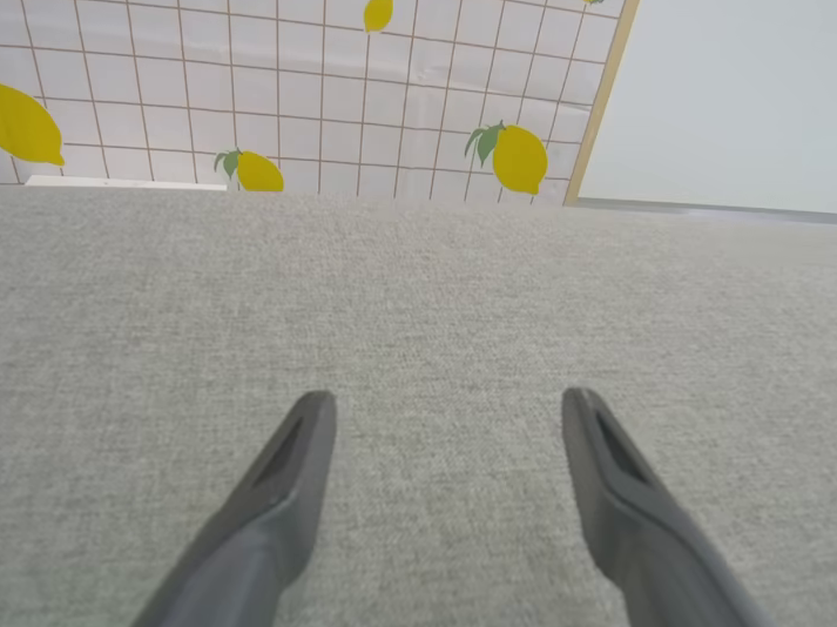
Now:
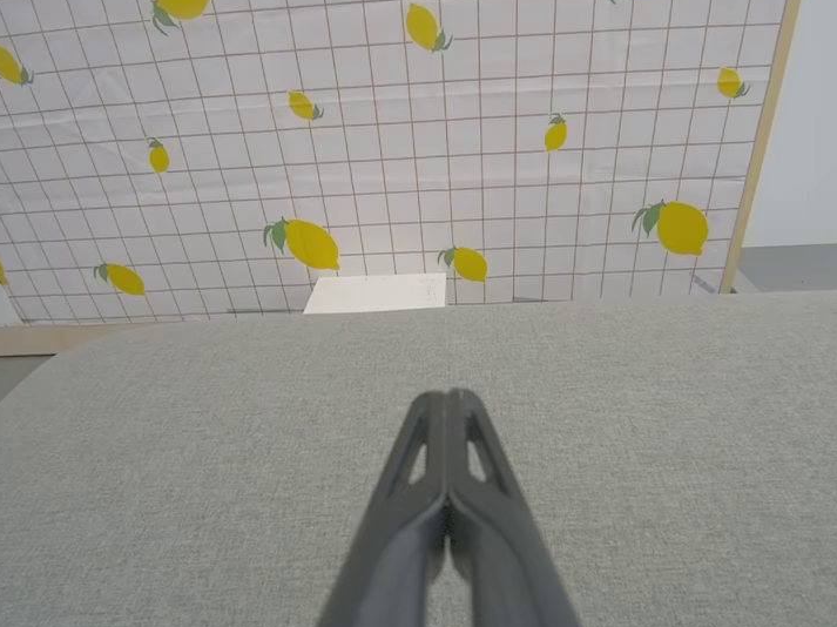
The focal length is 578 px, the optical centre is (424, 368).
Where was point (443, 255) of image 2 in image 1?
[221, 160]
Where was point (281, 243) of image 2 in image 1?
out of view
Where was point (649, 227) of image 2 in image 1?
[484, 153]
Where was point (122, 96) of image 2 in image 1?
out of view
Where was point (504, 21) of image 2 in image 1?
out of view
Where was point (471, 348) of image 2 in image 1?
[205, 248]
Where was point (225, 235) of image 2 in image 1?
out of view
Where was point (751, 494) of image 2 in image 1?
[836, 591]
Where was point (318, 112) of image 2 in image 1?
out of view
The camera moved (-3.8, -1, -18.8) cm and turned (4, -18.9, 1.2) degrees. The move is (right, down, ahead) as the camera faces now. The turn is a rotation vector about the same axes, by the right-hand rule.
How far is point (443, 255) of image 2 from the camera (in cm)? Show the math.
In image 1: (221, 160)
Lens distortion: small
Without the rotation = (221, 160) rotated by (-4, 18.9, -1.2) degrees = (418, 217)
Shift in y = 217 - 255 = -38 px
Pixels from centre = 217 - 368 = -151 px
Depth = (focal length · move down - pixels from centre · move ahead) / shift = (578 · (-1) - (-151) · (-18.8)) / (-38) = (-578 - 2838.8) / (-38) = -3416.8 / (-38) = 89.9 cm
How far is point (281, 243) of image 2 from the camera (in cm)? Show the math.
In image 1: out of view, so can't triangulate
Depth ≈ 90.8 cm
